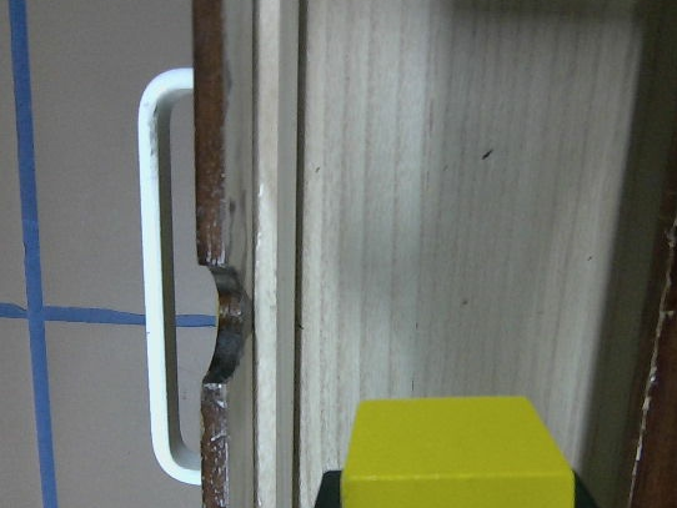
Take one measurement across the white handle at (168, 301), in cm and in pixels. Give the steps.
True size ~ 16.1 cm
Opposite edges: (165, 73), (172, 476)
Apparent size = sqrt((172 - 165)**2 + (476 - 73)**2) = 403 px
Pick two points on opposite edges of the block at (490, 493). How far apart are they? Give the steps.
True size ~ 5.0 cm
Opposite edges: (342, 493), (573, 493)
Apparent size = 573 - 342 = 231 px
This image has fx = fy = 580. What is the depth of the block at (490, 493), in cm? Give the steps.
Distance = focal length * true size / apparent size = 580 * 5.0 / 231 = 12.6 cm
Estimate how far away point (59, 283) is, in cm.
37.6
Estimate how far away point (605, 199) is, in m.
0.252
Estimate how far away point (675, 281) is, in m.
0.172
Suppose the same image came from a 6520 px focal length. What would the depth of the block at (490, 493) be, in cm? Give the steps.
Distance = focal length * true size / apparent size = 6520 * 5.0 / 231 = 141.1 cm
